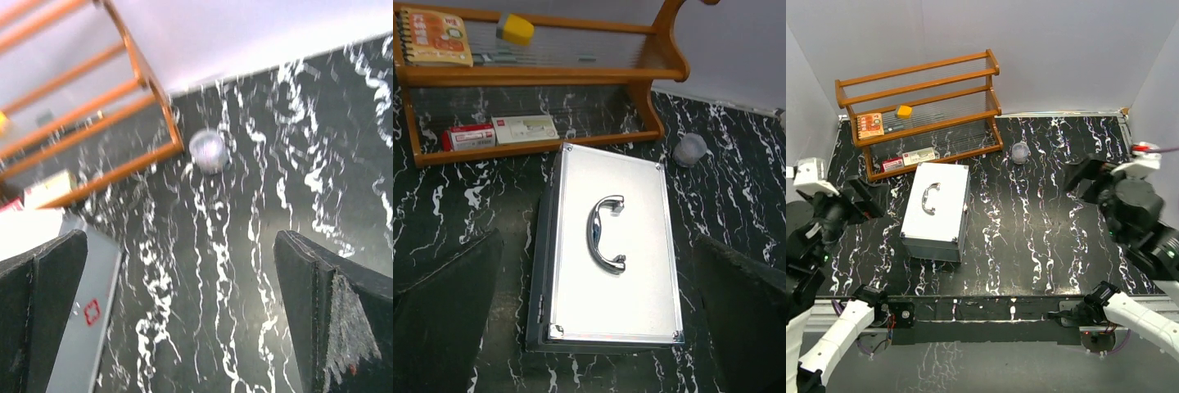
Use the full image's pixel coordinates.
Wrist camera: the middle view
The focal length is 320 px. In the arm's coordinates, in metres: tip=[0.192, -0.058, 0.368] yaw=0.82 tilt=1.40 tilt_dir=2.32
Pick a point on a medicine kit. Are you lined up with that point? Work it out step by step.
Medicine kit: at (614, 246)
Going straight down, the gripper lands at: (505, 332)
Error right in the image ≈ 0.097 m
Error up in the image ≈ 0.084 m
Image right, in the arm's axes = (cos(yaw), sin(yaw)) = (cos(0.82), sin(0.82)) = (0.682, 0.731)
Image up, in the arm's axes = (-sin(yaw), cos(yaw)) = (-0.731, 0.682)
Move = error right · image right + error up · image up = 0.097 · (0.682, 0.731) + 0.084 · (-0.731, 0.682) = (0.005, 0.128) m
Goal = tip + move = (0.192, -0.058) + (0.005, 0.128) = (0.197, 0.070) m
Distance to move = √(0.005² + 0.128²) = 0.128 m
Lined up (within 0.02 m)? 0.128 ≥ 0.02, so no
